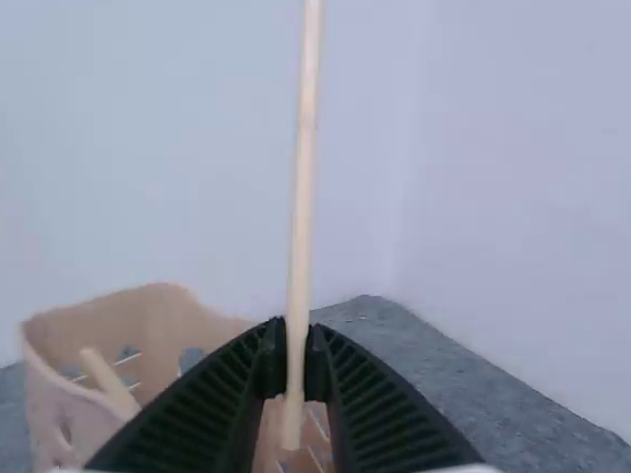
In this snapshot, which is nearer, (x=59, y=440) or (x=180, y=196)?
(x=59, y=440)

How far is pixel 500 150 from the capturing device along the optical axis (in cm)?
50.2

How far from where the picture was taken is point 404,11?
1.798 ft

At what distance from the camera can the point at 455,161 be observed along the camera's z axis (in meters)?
0.55

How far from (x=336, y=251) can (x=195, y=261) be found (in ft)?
0.59

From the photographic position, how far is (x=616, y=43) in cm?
39.9

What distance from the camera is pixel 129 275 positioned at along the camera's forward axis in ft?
1.62

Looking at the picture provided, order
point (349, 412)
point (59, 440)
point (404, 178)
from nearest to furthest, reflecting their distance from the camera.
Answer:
point (349, 412)
point (59, 440)
point (404, 178)

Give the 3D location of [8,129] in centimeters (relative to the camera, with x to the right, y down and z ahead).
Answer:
(-24.8, -8.7, 40.7)

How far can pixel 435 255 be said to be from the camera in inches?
23.45

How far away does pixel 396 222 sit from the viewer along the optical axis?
0.65 metres

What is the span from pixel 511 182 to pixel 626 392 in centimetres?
21.8

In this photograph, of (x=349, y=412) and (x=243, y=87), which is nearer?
(x=349, y=412)

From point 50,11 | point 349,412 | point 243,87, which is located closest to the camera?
point 349,412

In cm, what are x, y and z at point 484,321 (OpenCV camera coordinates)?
(18.9, 9.5, 54.6)

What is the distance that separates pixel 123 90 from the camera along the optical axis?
43.8cm

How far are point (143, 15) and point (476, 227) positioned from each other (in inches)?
15.26

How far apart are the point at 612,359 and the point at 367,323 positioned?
10.29 inches

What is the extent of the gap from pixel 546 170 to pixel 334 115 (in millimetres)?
230

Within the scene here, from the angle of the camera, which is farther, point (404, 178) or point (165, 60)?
point (404, 178)

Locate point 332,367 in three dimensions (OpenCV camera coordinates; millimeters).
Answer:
(4, 29, 108)

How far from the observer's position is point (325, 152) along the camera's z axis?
0.56m

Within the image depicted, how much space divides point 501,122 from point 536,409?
0.28 metres
